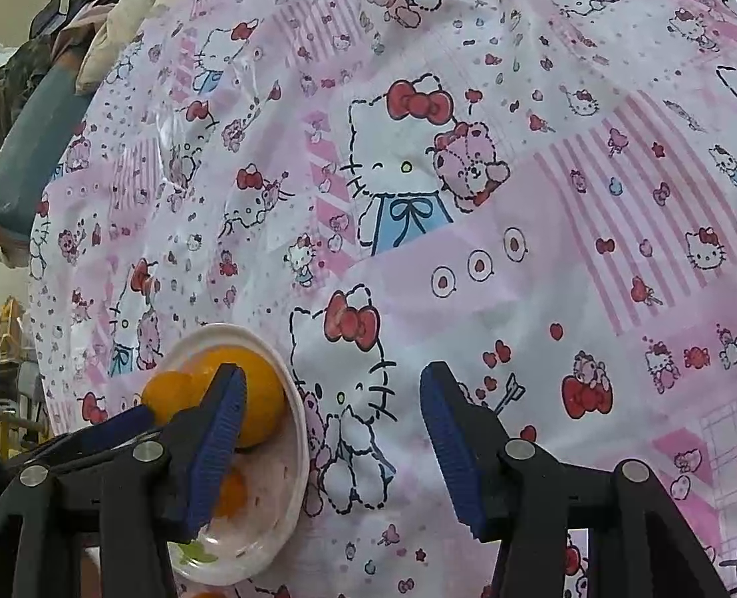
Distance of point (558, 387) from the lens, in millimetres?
183 millimetres.
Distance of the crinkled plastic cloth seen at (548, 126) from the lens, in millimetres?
191 millimetres.
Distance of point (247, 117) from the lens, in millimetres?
378 millimetres.
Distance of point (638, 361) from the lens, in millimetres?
158 millimetres.
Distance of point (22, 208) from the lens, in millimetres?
440 millimetres.
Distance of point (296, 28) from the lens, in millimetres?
348 millimetres.
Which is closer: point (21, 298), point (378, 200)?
Point (378, 200).
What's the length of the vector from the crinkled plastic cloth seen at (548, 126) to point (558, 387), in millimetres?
134 millimetres.
